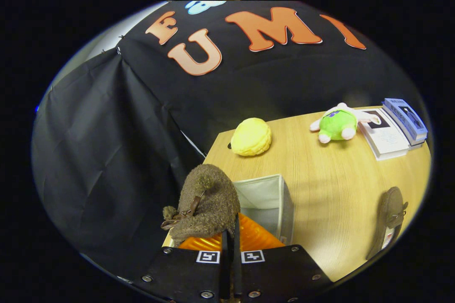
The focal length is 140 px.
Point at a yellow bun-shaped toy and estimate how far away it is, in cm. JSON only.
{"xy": [252, 136], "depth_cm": 45.6}
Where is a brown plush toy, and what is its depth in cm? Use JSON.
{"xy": [209, 205], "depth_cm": 12.4}
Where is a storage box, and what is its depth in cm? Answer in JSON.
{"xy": [266, 201], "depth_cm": 28.0}
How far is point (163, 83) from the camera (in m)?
0.682
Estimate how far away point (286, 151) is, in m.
0.458
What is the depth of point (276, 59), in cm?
43.3
